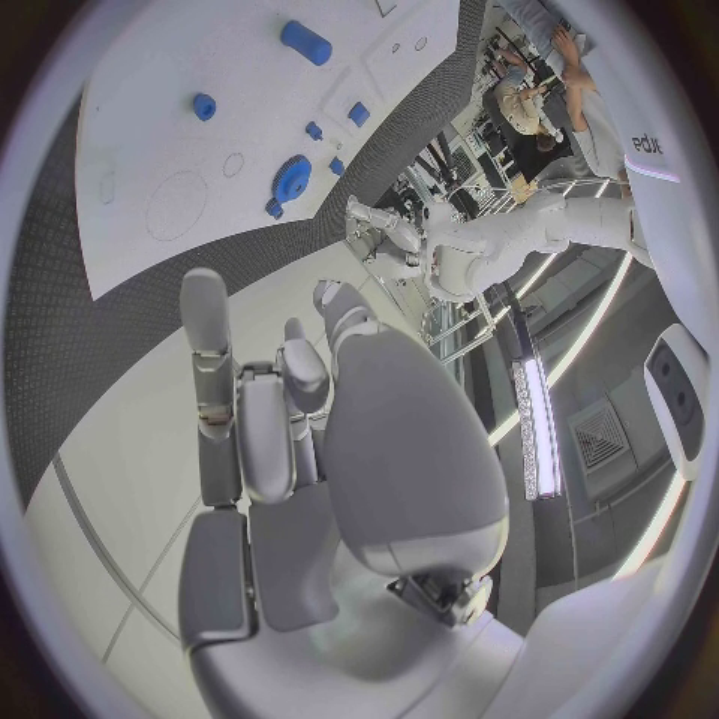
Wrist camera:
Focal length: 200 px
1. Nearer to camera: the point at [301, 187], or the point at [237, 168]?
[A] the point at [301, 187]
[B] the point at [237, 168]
[B]
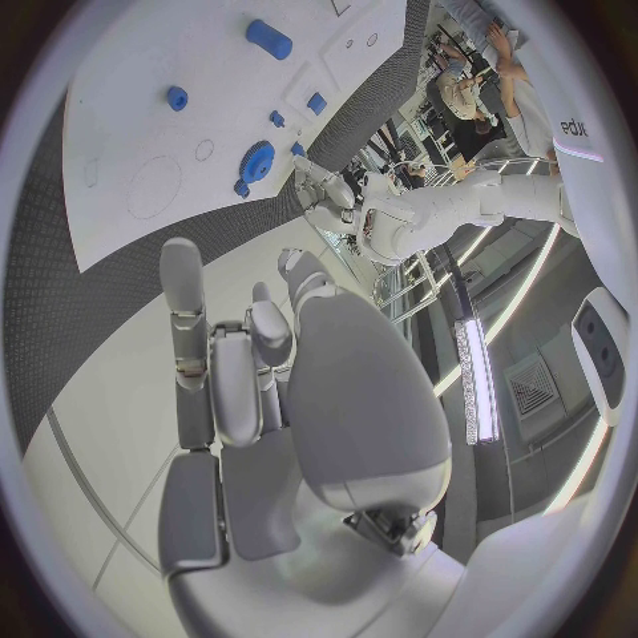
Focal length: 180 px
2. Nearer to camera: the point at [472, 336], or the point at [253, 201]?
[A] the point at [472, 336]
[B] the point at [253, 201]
[B]
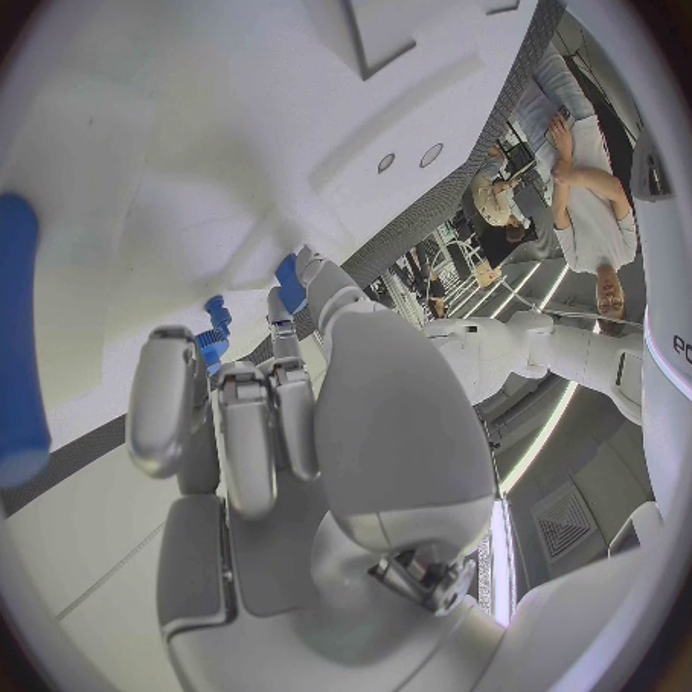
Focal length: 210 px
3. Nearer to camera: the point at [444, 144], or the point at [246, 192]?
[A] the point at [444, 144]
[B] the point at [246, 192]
[B]
